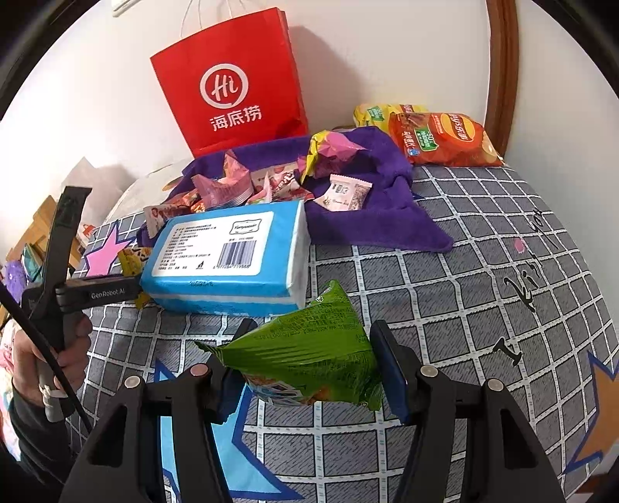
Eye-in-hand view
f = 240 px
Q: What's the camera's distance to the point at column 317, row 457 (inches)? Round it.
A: 5 inches
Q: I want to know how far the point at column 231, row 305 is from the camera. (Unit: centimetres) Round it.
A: 19 centimetres
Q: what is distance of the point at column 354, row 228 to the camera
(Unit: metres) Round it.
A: 0.22 metres
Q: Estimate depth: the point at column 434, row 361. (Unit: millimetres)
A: 154 millimetres
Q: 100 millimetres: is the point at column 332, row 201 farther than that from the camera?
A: yes
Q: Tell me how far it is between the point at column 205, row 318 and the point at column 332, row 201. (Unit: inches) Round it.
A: 7 inches
